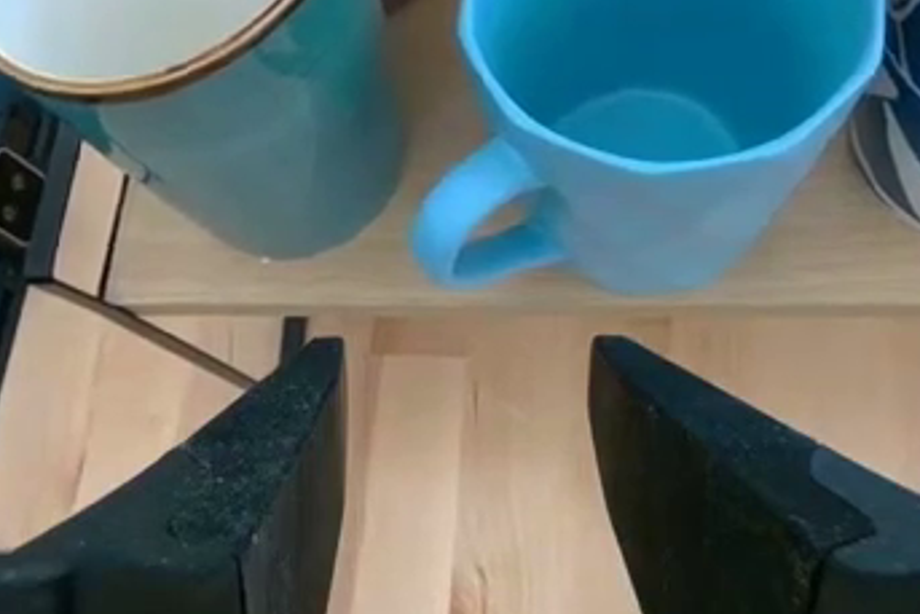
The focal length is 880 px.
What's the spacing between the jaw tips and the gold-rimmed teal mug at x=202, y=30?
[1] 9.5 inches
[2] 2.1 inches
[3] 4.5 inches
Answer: 3
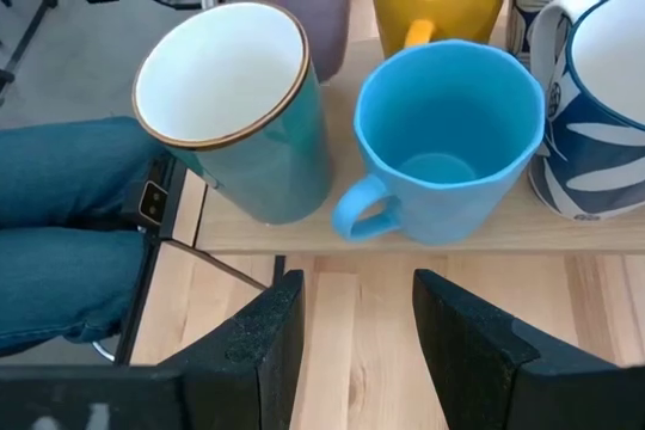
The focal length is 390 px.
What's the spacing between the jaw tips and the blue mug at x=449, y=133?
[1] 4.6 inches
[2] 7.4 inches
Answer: 2
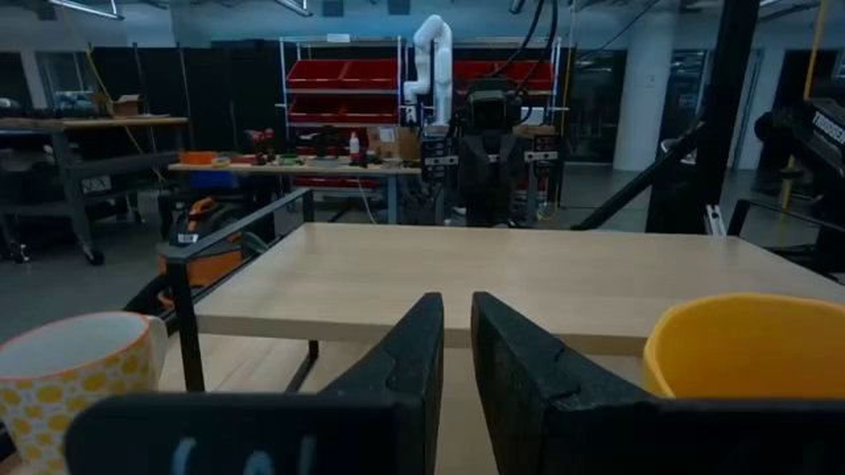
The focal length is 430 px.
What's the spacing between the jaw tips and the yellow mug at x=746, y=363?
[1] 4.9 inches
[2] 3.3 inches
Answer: 1
